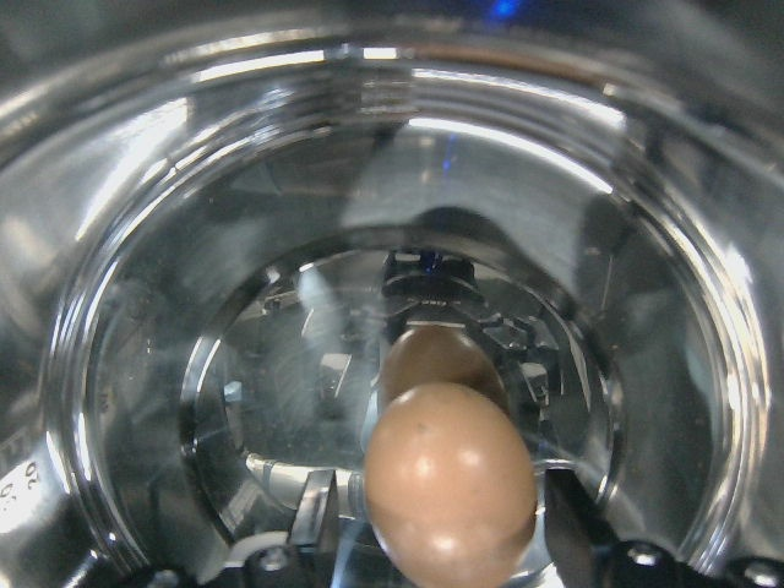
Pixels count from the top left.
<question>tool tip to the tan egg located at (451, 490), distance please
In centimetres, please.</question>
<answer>5.1</answer>
